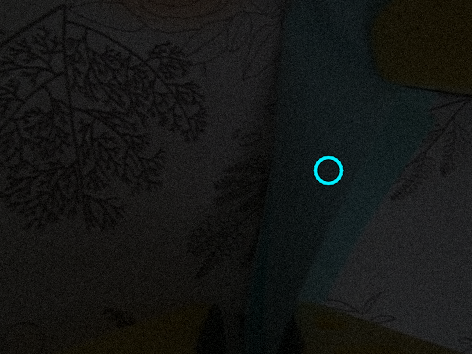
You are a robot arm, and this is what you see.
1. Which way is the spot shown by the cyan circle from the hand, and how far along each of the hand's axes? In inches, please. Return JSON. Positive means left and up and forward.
{"left_in": -0.7, "up_in": 1.0, "forward_in": 0.9}
